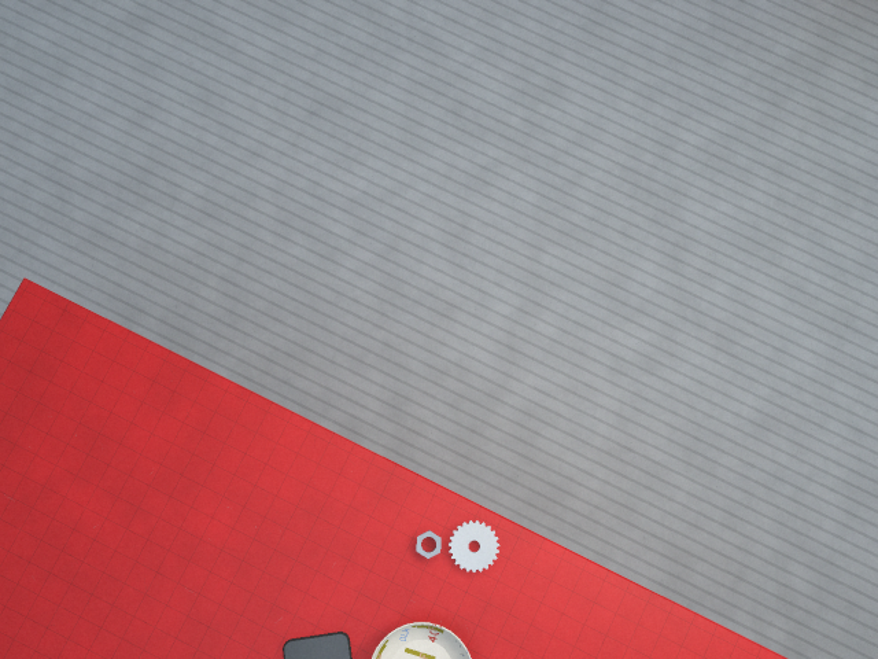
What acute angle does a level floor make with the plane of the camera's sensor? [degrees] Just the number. 9
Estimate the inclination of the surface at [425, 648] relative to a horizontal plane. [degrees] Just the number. 0
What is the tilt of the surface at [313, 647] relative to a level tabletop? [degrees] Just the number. 0
